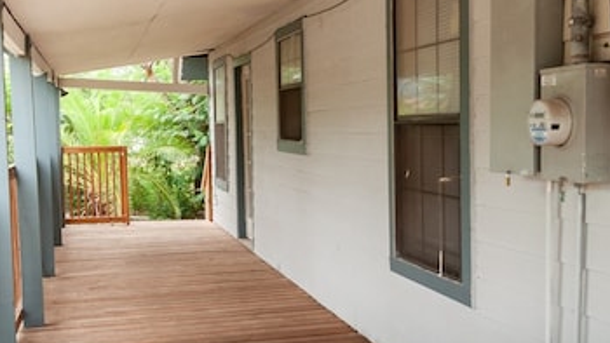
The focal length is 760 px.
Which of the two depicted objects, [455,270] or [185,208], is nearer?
[455,270]

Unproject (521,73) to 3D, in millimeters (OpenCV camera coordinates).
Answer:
(788, -354, 2773)

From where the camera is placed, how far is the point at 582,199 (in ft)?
8.53

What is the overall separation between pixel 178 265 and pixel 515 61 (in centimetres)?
530

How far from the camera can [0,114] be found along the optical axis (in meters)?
3.67

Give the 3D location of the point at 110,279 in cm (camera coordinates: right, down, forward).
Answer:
(-174, 97, 686)

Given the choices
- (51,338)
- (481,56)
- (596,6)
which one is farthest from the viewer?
(51,338)

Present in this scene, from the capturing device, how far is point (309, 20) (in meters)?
5.93

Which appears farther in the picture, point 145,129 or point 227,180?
point 145,129

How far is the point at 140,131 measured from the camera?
15.1 m

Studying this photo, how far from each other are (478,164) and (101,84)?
8688 millimetres

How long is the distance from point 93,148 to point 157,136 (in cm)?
390

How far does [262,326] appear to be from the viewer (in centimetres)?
517

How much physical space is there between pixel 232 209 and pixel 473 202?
639 centimetres

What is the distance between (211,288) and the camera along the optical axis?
6440 mm

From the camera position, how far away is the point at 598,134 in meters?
2.41

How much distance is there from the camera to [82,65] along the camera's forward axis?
30.7ft

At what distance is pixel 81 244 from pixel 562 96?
297 inches

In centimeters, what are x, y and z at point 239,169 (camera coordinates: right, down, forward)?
(-79, -2, 920)

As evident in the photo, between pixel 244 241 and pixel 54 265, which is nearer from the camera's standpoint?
pixel 54 265

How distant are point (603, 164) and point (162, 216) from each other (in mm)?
13264

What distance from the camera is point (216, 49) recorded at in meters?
10.3

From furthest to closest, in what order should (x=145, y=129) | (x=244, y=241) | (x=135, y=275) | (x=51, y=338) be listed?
(x=145, y=129) > (x=244, y=241) > (x=135, y=275) > (x=51, y=338)
